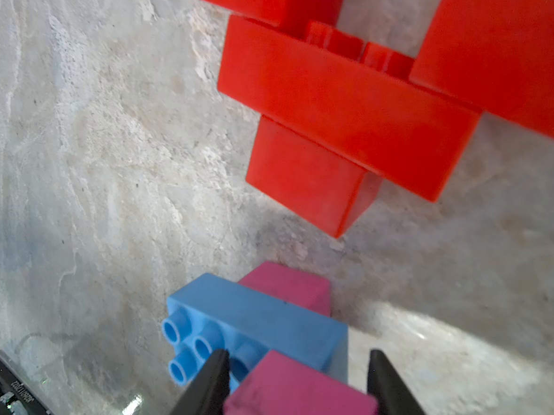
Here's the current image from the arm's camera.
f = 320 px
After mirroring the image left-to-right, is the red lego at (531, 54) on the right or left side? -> Left.
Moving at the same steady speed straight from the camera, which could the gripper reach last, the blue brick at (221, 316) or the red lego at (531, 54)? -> The blue brick.
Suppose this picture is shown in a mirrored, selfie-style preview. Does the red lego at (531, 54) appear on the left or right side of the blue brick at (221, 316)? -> Left.
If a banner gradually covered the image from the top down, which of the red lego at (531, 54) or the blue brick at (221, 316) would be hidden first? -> The red lego.
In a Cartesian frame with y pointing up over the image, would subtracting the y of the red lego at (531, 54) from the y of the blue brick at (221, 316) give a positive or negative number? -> Negative.
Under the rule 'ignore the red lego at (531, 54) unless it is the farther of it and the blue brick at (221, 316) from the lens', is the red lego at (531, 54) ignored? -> Yes.
